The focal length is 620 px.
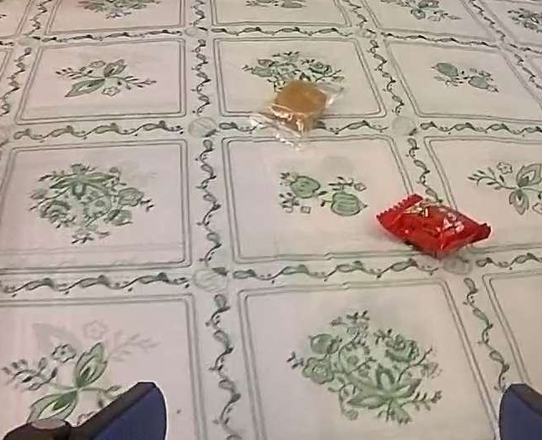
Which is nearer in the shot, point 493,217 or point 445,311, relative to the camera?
point 445,311

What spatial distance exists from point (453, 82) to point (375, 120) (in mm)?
67

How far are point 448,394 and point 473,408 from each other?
0.01 meters

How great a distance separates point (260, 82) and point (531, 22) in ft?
0.76

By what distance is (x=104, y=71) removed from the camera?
0.32m

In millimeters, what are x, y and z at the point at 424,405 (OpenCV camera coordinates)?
(53, 65, 207)

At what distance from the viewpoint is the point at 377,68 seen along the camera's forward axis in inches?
13.63

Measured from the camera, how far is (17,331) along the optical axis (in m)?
0.21

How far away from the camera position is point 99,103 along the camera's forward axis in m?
0.30

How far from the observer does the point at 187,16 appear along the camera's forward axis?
14.58 inches

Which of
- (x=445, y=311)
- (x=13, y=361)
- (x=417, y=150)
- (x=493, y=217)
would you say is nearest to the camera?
(x=13, y=361)

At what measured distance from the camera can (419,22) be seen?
0.40 m

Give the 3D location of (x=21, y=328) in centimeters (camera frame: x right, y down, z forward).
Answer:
(-9.3, 3.9, 21.5)

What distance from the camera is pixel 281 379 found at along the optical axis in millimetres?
211

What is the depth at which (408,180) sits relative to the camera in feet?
0.94

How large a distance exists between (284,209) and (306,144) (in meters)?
0.04

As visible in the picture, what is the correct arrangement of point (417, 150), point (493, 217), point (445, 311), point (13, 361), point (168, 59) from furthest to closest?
point (168, 59) > point (417, 150) > point (493, 217) > point (445, 311) > point (13, 361)

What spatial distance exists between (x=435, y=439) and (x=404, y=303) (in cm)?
5.8

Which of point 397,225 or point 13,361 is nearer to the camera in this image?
point 13,361

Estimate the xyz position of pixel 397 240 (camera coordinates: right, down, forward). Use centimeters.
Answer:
(5.3, 0.9, 26.0)

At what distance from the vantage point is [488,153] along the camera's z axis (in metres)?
0.31

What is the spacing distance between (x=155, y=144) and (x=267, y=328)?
0.367ft

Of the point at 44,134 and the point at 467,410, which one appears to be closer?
the point at 467,410
